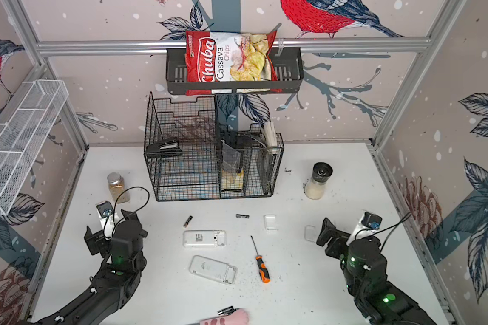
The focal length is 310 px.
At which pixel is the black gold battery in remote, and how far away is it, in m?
(228, 311), 0.822 m
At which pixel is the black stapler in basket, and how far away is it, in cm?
(164, 148), 91.1 cm
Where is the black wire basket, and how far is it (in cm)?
(185, 155), 88.7 cm
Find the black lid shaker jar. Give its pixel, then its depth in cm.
(321, 172), 99.2 cm
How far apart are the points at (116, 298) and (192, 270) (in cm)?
32.7
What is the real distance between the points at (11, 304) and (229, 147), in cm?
75.8
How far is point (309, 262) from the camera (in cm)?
91.9
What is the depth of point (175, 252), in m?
0.94
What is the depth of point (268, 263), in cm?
92.0
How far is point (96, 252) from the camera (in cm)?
79.3
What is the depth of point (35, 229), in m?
0.98
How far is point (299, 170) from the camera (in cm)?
115.0
